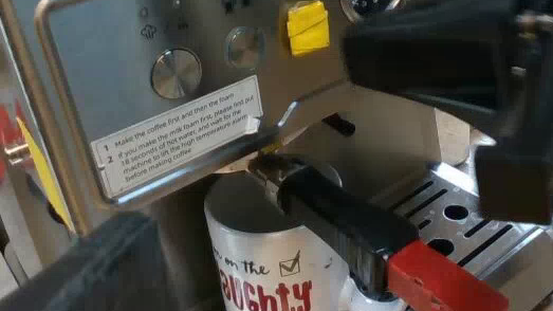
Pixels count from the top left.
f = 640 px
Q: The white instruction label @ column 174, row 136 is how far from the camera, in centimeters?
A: about 24.5 centimeters
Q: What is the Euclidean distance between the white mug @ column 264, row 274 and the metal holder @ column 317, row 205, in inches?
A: about 3.6 inches
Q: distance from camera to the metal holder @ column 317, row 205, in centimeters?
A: about 28.5 centimeters
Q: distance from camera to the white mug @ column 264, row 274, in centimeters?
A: about 35.7 centimeters
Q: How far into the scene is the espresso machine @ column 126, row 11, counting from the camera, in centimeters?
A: about 21.6 centimeters
